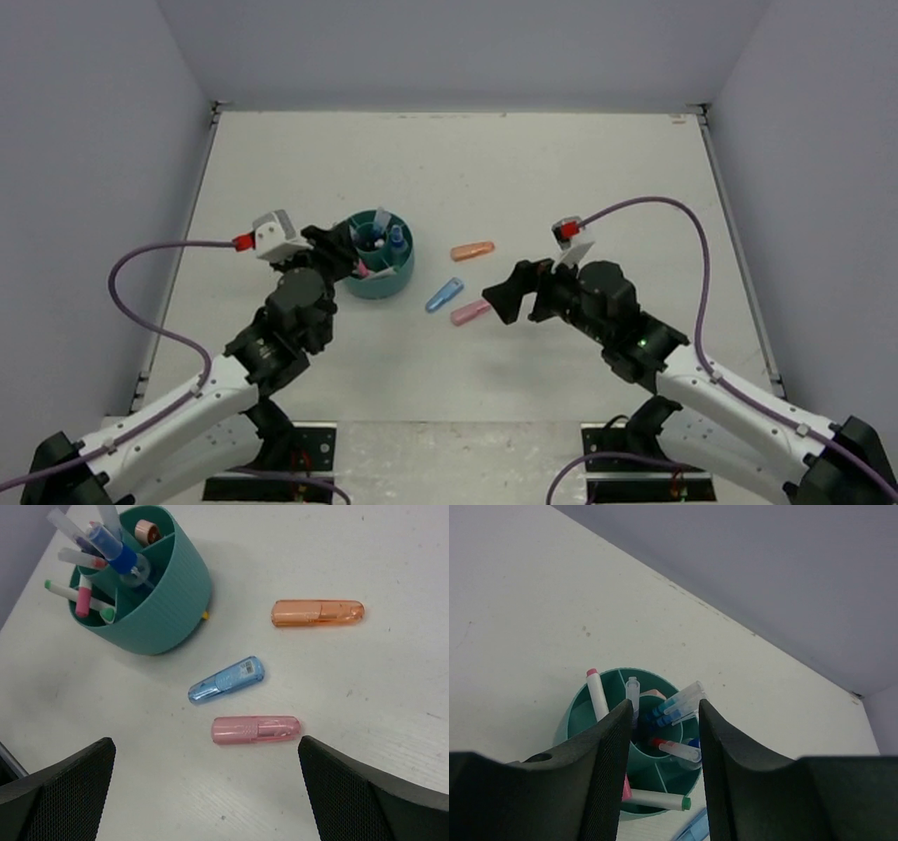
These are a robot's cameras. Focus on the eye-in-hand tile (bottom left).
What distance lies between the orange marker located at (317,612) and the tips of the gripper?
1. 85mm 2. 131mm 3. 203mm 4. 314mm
3
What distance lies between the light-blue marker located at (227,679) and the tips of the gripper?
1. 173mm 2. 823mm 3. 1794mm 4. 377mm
1
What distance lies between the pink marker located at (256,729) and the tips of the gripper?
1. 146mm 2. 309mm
1
